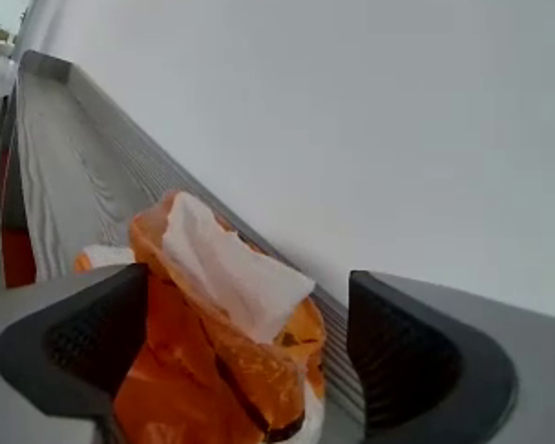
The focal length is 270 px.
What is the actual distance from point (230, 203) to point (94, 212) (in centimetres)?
11.7

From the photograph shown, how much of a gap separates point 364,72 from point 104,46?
503mm

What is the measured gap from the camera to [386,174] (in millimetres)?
160

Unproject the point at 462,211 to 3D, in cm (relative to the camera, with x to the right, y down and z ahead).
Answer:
(10.0, -0.1, 14.0)

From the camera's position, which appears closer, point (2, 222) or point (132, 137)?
point (132, 137)

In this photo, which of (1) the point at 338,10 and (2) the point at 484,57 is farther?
(1) the point at 338,10

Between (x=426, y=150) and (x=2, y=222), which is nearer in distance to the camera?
(x=426, y=150)

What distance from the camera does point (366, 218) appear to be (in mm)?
169

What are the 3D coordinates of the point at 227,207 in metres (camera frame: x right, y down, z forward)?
(-0.041, -0.011, 0.226)

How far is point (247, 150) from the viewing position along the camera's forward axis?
213mm

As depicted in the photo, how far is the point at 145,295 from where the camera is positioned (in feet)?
0.31

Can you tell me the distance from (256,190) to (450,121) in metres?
0.14

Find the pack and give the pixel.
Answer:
(205, 395)

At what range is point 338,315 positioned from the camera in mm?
177

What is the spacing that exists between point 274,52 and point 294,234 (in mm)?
143

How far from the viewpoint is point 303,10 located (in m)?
0.17

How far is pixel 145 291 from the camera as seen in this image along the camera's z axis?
0.09m

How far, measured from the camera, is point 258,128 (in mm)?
206
